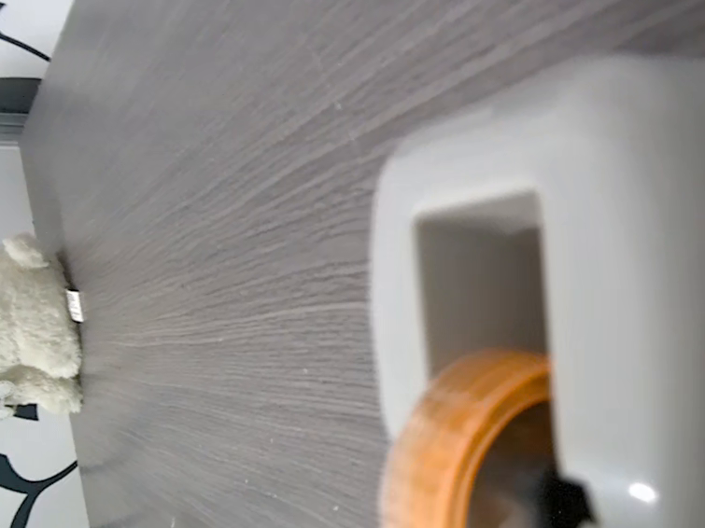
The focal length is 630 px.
From where the camera stands, is the spot at (x=20, y=347) or the spot at (x=317, y=284) closer?
A) the spot at (x=20, y=347) B) the spot at (x=317, y=284)
-> B
From where the camera stands, is the spot at (x=394, y=170) or the spot at (x=190, y=88) closer?
A) the spot at (x=190, y=88) B) the spot at (x=394, y=170)
-> B
From where the camera stands, is the spot at (x=269, y=493) or the spot at (x=387, y=62) closer?
A) the spot at (x=387, y=62) B) the spot at (x=269, y=493)
-> A
Using depth, how far is the spot at (x=13, y=175) from the spot at (x=317, y=284)?
A) 78.3 cm B) 11.0 cm C) 21.2 cm D) 40.7 cm
-> A
Give the depth of the spot at (x=13, y=175) relative to the camera.
A) 89.7 cm B) 44.5 cm
-> A
Please give distance of the spot at (x=20, y=347) from the spot at (x=387, y=62).
A) 29.5 cm B) 7.9 cm C) 15.3 cm D) 56.9 cm
-> D
Give me the direct distance from the spot at (x=269, y=493) to the spot at (x=190, y=88).
A) 55.9 cm B) 98.7 cm C) 17.9 cm D) 31.7 cm
-> C
